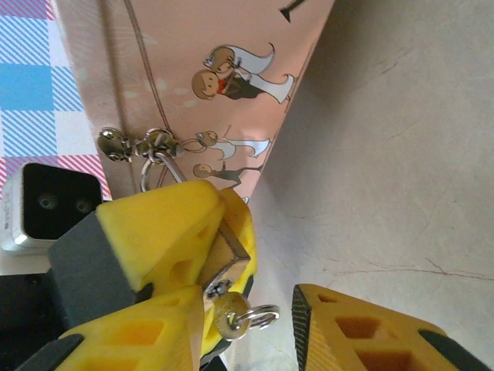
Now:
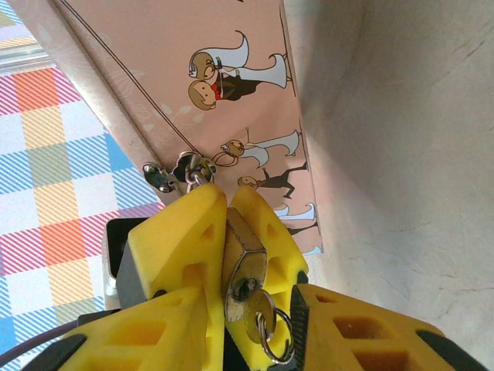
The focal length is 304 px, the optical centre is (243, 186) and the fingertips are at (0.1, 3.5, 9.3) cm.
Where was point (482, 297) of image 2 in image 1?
[353, 278]
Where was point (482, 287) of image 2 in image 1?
[356, 270]
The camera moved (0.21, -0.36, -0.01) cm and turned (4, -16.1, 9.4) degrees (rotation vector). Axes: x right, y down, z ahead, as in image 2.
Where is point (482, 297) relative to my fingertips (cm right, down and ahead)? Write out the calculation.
In image 1: (353, 278)
Lens distortion: small
Corrected for the turn = (353, 278) rotated by (-4, 16.1, -9.4) degrees = (488, 289)
Parallax in y = 289 - 297 = -8 px, too small to triangulate
Estimated depth ≈ 12.6 cm
Right of the camera = (x - centre x) × depth / focal length = (482 - 243) × 12.6 / 304 = 9.9 cm
Down from the camera = (y - centre y) × depth / focal length = (297 - 186) × 12.6 / 304 = 4.6 cm
From the fingertips = (right, down, depth) - fingertips = (9.9, 4.6, 12.6) - (0.1, 3.5, 9.3) = (9.8, 1.1, 3.3) cm
Would closing now pinch that exact spot? no
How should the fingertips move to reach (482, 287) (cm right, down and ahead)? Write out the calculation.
In image 1: (356, 270)
Lens distortion: small
Corrected for the turn = (356, 270) rotated by (-4, 16.1, -9.4) degrees = (490, 279)
Parallax in x = 490 - 482 = 8 px, too small to triangulate
Estimated depth ≈ 12.4 cm
Right of the camera ≈ 9.9 cm
Down from the camera ≈ 4.2 cm
From the fingertips = (right, down, depth) - fingertips = (9.9, 4.2, 12.4) - (0.1, 3.5, 9.3) = (9.8, 0.7, 3.1) cm
Would closing now pinch that exact spot? no
